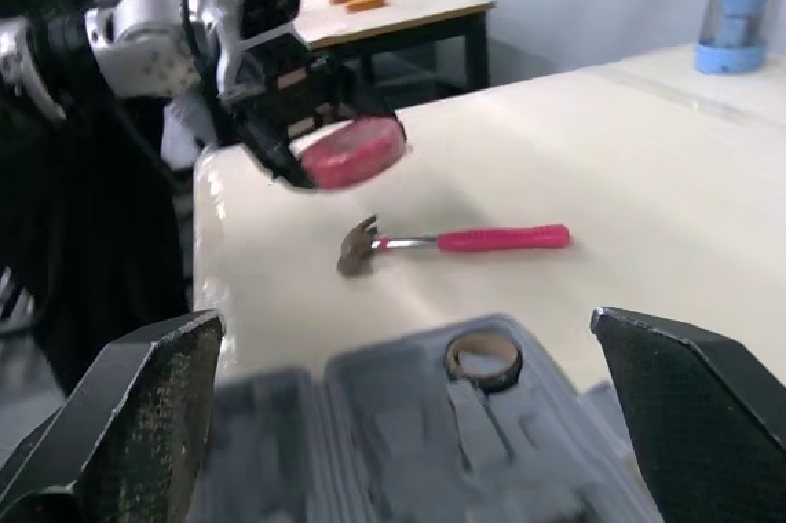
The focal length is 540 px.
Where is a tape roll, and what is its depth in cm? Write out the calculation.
Pixel: (476, 343)
Edges: (447, 346), (519, 373)
Apparent size = sqrt((519 - 447)^2 + (373 - 346)^2) = 77 px
Real size ≈ 4.3 cm
Depth = focal length * real size / apparent size = 540 * 4.3 / 77 = 30.2 cm
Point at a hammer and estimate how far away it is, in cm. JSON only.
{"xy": [364, 242], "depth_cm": 44.3}
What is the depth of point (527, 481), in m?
0.248
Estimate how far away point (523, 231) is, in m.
0.404
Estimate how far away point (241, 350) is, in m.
0.374
